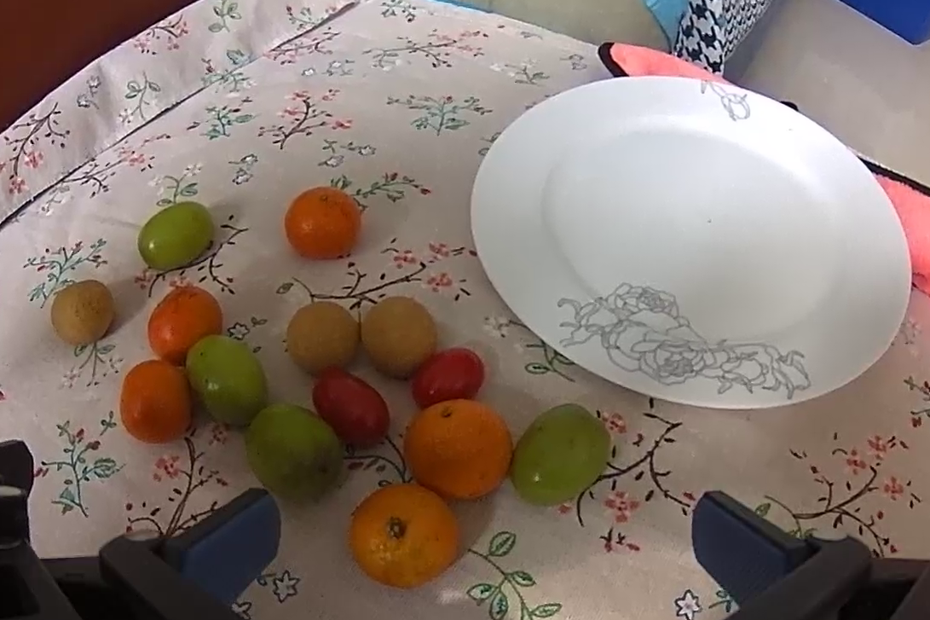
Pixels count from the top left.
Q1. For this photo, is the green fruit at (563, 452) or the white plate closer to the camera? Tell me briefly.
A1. That would be the green fruit.

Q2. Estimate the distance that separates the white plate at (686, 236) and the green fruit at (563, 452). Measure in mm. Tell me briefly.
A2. About 133mm, straight-line.

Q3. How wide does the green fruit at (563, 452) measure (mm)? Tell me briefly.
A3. It measures about 34mm.

